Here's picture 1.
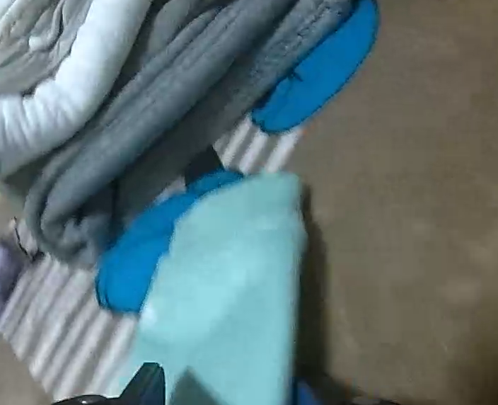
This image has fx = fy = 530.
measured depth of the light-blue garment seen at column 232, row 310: 16 centimeters
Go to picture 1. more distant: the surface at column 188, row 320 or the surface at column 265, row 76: The surface at column 265, row 76
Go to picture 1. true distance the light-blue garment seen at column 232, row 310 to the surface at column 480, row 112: 11 centimeters
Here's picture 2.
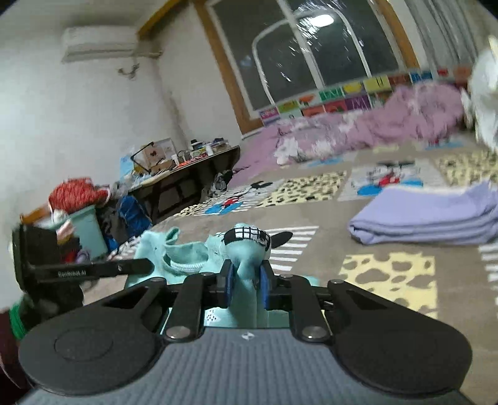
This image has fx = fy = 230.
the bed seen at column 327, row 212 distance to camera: 52 centimeters
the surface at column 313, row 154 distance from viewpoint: 126 centimeters
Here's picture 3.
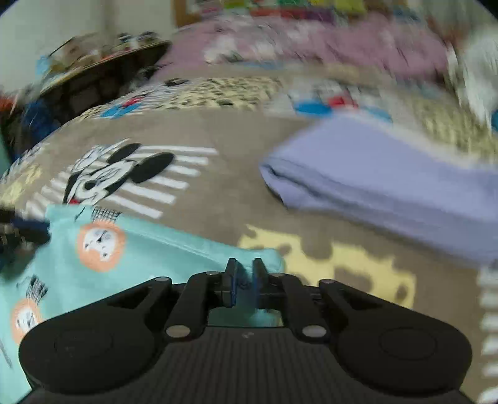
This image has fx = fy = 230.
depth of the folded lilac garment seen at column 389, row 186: 16 centimeters
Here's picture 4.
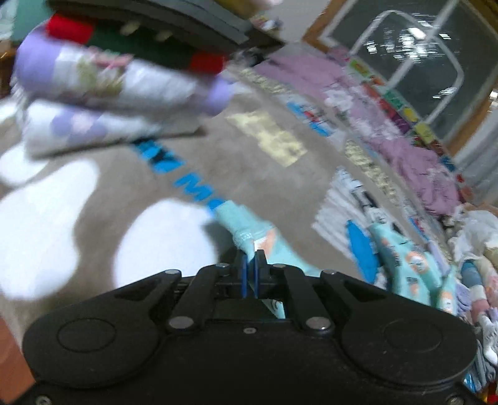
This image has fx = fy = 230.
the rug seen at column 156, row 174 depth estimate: 21 centimeters
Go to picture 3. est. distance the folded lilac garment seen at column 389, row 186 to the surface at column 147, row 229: 21 centimeters
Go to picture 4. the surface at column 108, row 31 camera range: 12 centimeters
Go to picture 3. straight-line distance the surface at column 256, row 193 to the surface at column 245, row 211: 3 centimeters
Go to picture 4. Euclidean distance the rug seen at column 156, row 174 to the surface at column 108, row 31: 14 centimeters
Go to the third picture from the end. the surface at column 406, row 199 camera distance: 35 centimeters
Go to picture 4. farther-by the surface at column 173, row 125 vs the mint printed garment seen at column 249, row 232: 8 centimeters
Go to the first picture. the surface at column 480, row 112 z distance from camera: 17 centimeters
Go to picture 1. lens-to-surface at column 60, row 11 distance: 26 centimeters
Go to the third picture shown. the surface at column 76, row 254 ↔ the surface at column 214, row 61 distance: 115 centimeters
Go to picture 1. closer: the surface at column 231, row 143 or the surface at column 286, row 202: The surface at column 286, row 202
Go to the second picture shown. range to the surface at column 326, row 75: 139 centimeters
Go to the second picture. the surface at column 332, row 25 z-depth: 117 centimeters
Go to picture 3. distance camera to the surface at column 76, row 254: 19 centimeters
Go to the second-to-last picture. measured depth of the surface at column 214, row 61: 101 centimeters
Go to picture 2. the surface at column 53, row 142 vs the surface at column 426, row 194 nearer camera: The surface at column 426, row 194
